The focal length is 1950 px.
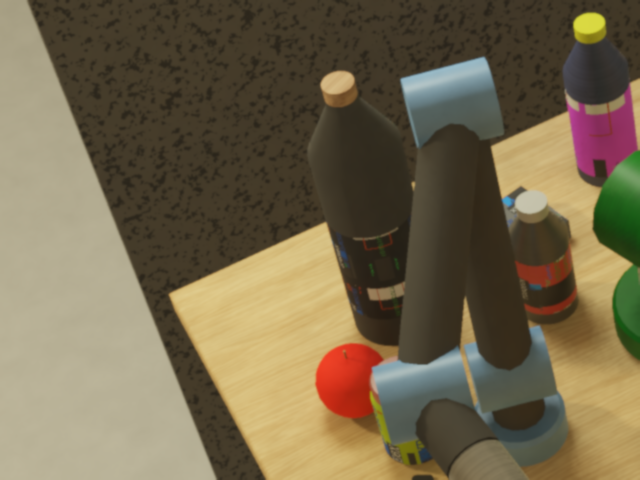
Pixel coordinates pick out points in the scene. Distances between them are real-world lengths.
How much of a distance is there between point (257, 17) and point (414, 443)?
1.811ft

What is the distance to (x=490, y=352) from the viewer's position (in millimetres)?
1715

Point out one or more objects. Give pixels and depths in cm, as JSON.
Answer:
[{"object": "bottle", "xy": [364, 204], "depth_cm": 178.4}]

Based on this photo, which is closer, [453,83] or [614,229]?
[453,83]

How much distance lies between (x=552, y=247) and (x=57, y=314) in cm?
162.6

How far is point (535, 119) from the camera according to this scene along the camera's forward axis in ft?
7.768

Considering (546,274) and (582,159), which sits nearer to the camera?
(546,274)

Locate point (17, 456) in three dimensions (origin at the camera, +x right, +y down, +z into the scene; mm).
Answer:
(-482, 345, 3110)

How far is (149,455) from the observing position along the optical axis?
3.057m

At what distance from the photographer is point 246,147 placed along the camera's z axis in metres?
2.211

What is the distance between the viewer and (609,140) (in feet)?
6.457

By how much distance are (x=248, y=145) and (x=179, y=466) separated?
3.112ft

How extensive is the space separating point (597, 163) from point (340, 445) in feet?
1.329

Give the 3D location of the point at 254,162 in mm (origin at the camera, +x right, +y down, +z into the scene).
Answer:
(-75, -89, 2230)

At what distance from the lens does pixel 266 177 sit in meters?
2.251

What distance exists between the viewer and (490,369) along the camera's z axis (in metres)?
1.724

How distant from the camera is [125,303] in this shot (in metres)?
3.299
